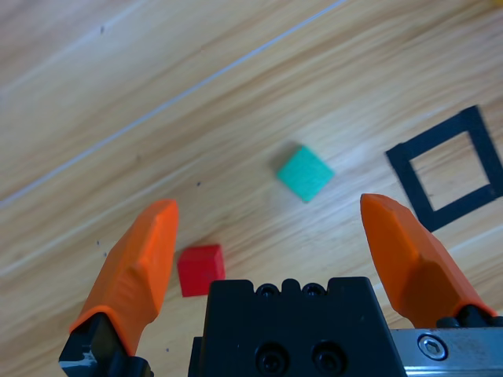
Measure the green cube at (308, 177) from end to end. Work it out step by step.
Physical span ≈ 4.0 cm
Edges: (289, 160), (321, 188)
Span in pixels = √((321 − 289)² + (188 − 160)²) = 43 px
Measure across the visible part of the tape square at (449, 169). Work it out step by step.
Physical span ≈ 10.0 cm
Edges: (406, 192), (494, 147)
Span in pixels = √((494 − 406)² + (192 − 147)²) = 99 px
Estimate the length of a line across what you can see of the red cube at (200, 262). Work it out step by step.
Physical span ≈ 5.3 cm
Edges: (198, 246), (204, 294)
Span in pixels = √((204 − 198)² + (294 − 246)²) = 48 px
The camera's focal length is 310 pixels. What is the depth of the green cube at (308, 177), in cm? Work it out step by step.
Depth = focal length × physical span ÷ span in pixels = 310 × 4.0 ÷ 43 = 28.8 cm
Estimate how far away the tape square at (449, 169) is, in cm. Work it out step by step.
Depth = focal length × physical span ÷ span in pixels = 310 × 10.0 ÷ 99 = 31.3 cm
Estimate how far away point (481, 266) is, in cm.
33.8
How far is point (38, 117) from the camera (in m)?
0.33
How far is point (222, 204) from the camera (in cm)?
34.0
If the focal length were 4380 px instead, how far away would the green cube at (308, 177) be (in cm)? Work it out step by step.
Depth = focal length × physical span ÷ span in pixels = 4380 × 4.0 ÷ 43 = 407.4 cm
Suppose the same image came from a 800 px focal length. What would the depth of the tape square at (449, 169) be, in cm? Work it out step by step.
Depth = focal length × physical span ÷ span in pixels = 800 × 10.0 ÷ 99 = 80.8 cm
